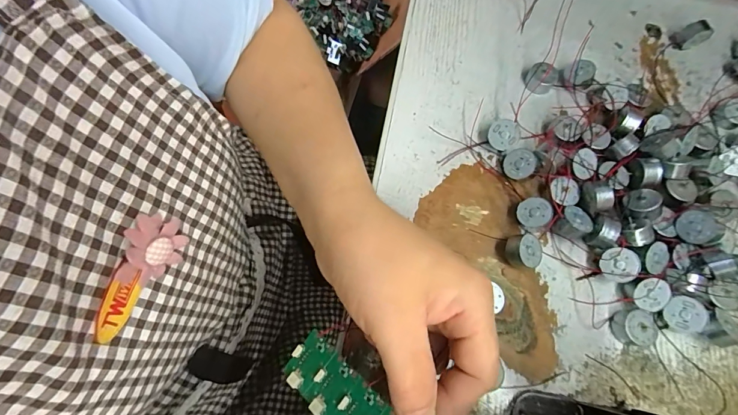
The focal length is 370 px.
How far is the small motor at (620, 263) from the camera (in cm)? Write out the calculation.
Edge pixels: (598, 265), (641, 265)
Real span ≈ 3.1 cm
Span in the image = 641 − 598 = 43 px
Distance from the camera = focal length × real span / span in the image = 370 × 3.1 / 43 = 26.7 cm
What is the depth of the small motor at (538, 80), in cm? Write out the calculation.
Edge pixels: (523, 78), (558, 78)
Real span ≈ 3.0 cm
Span in the image = 558 − 523 = 35 px
Distance from the camera = focal length × real span / span in the image = 370 × 3.0 / 35 = 31.7 cm
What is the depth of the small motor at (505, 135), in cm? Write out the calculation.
Edge pixels: (486, 135), (520, 135)
Real span ≈ 2.7 cm
Span in the image = 520 − 486 = 34 px
Distance from the camera = focal length × real span / span in the image = 370 × 2.7 / 34 = 29.4 cm
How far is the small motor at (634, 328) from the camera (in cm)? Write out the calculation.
Edge pixels: (610, 328), (658, 328)
Real span ≈ 3.3 cm
Span in the image = 658 − 610 = 48 px
Distance from the camera = focal length × real span / span in the image = 370 × 3.3 / 48 = 25.4 cm
